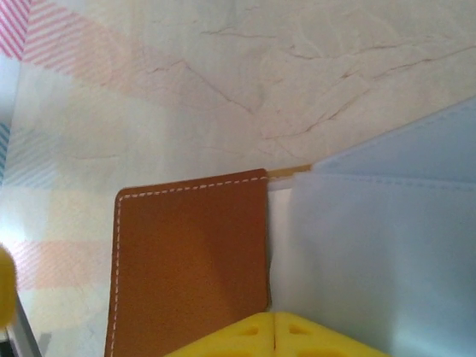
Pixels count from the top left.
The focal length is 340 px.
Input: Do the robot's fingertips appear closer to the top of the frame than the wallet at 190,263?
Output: no
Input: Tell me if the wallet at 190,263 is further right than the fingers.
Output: no
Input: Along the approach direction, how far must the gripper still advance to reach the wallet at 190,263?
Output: 21 mm
